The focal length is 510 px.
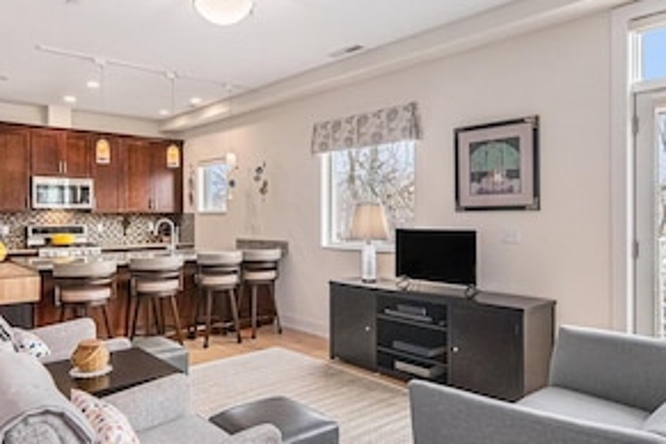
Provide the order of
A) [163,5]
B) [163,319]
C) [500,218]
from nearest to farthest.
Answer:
[163,5] → [500,218] → [163,319]

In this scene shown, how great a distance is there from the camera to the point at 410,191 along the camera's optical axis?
4.94 meters

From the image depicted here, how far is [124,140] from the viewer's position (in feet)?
22.8

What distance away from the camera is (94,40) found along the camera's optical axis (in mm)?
4056

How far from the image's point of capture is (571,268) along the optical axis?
386cm

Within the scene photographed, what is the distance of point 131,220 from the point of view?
7.39m

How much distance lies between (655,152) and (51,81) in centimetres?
546

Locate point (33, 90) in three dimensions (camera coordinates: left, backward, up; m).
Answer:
(3.55, -5.58, 1.54)

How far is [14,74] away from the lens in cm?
490

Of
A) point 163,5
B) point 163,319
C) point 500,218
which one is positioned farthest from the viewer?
point 163,319

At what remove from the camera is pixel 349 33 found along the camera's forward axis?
426 cm

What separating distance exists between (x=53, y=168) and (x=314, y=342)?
405 cm

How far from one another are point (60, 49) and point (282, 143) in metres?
2.63

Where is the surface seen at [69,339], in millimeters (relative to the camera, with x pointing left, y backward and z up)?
(1715, -3109, -758)

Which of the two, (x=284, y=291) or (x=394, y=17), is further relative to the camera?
(x=284, y=291)

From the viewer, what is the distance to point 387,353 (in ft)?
14.1

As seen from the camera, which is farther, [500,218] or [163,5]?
[500,218]

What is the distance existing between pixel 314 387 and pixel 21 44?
3749mm

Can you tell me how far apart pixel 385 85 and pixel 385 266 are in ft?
5.71

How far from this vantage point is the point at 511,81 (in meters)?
4.16

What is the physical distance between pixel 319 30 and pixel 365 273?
2.10 metres

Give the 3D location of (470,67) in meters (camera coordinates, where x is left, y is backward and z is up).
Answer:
(-1.07, -4.41, 1.27)
